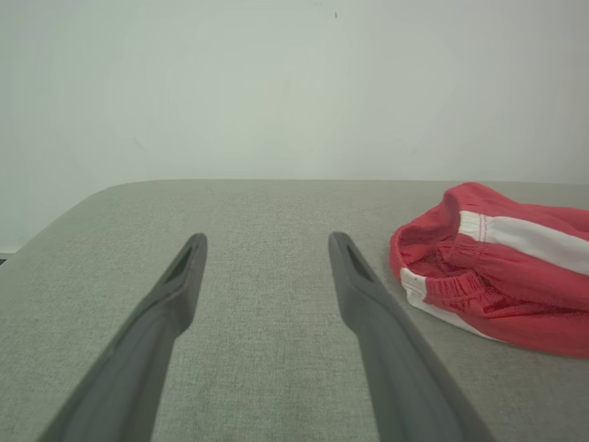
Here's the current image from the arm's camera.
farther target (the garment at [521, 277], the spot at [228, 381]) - the garment at [521, 277]
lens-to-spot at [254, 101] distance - 60.0 cm
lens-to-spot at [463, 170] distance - 69.3 cm
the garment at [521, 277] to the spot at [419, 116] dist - 48.7 cm
